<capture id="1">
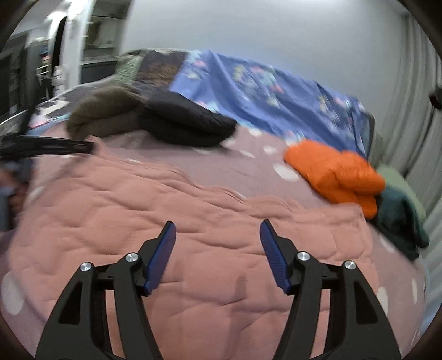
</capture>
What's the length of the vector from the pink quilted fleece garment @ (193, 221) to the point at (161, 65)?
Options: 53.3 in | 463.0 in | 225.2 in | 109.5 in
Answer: 53.3 in
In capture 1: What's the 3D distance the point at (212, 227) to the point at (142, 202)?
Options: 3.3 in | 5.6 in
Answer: 3.3 in
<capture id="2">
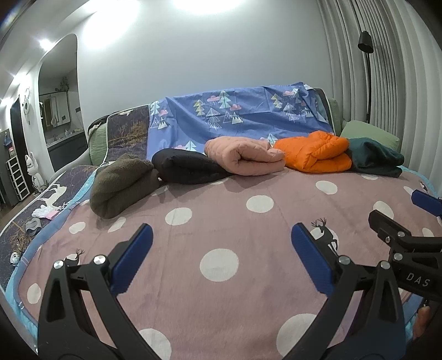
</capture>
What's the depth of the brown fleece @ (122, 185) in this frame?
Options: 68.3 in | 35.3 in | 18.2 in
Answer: 18.2 in
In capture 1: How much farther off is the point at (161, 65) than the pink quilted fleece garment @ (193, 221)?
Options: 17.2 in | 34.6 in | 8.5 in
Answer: 34.6 in
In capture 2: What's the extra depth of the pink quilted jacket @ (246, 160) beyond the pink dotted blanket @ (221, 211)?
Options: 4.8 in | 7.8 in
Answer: 4.8 in
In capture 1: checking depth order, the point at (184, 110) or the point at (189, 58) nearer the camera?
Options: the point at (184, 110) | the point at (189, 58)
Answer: the point at (184, 110)
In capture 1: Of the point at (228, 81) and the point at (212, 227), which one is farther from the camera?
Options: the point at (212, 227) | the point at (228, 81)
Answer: the point at (228, 81)
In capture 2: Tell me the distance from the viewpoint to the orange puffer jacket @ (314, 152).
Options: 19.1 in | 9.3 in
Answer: 19.1 in
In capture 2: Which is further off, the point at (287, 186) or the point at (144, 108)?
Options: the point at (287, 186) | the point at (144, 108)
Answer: the point at (144, 108)
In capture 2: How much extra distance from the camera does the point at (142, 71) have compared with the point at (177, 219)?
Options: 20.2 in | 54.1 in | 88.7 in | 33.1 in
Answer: 33.1 in
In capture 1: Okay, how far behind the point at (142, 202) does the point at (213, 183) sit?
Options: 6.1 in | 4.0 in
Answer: 6.1 in
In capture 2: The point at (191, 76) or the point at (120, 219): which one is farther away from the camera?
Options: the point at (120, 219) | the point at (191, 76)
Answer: the point at (191, 76)
